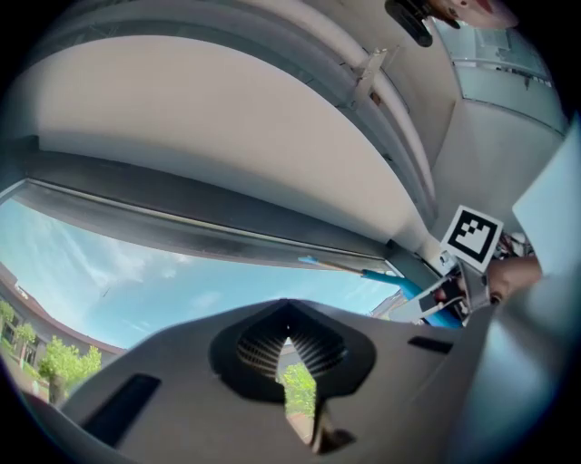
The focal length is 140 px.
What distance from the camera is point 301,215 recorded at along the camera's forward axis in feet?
1.355

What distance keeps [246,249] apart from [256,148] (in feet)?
0.812

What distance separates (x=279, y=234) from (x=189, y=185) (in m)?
0.248

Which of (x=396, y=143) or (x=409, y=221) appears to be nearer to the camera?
(x=396, y=143)

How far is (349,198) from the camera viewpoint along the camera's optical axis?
432 millimetres

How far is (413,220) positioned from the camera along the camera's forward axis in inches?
28.30

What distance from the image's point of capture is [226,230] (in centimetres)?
30.1

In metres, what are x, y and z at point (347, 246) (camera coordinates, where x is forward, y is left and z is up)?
(0.520, -0.238, -0.051)

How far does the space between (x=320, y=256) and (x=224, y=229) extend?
0.325 metres

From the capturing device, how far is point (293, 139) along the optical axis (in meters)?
0.277

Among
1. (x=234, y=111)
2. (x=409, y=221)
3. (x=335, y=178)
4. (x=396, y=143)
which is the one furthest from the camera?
(x=409, y=221)

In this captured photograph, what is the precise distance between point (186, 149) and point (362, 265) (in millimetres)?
804

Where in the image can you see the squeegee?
[399,283]

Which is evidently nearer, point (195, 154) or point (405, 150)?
point (195, 154)

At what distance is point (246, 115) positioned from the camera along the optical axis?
0.220 metres

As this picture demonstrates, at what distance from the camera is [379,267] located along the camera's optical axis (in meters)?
0.759

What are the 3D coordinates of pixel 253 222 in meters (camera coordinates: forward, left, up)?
(0.330, 0.083, 0.027)

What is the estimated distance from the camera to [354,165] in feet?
1.191
